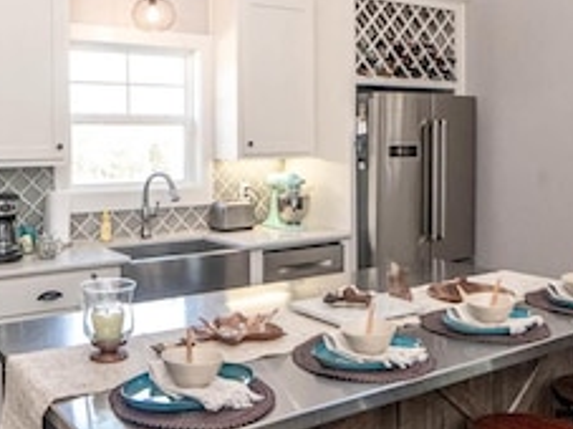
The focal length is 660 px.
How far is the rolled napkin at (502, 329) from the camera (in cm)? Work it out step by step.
Edge pixels: (440, 320), (545, 325)
Real size ≈ 30.6 cm
Size in the image = √((545 − 440)² + (325 − 320)²) = 105 px
Distance from the camera = focal length × real size / size in the image = 660 × 30.6 / 105 = 192.3 cm
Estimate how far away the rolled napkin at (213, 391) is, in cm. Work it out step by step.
Edge pixels: (149, 378), (262, 396)
Real size ≈ 25.2 cm
Size in the image = √((262 − 149)² + (396 − 378)²) = 114 px
Distance from the camera = focal length × real size / size in the image = 660 × 25.2 / 114 = 145.9 cm
